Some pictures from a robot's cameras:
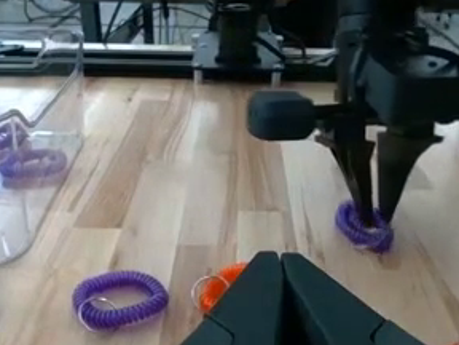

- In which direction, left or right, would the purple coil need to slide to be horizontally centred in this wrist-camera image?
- Left
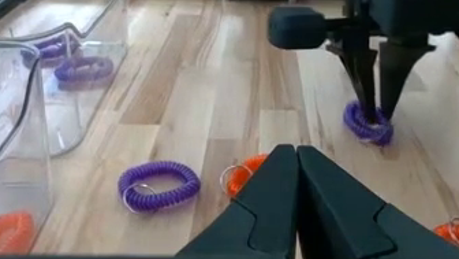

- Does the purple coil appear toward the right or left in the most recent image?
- Right
